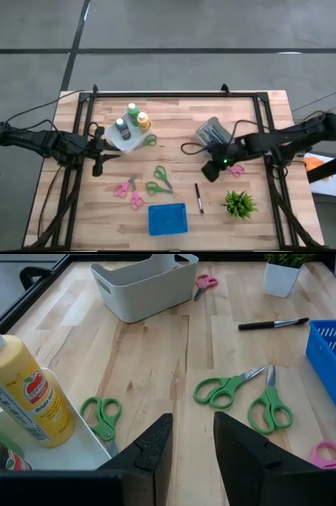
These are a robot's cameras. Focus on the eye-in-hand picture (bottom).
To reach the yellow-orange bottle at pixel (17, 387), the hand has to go left.
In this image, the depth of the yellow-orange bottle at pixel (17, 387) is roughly 19.7 cm.
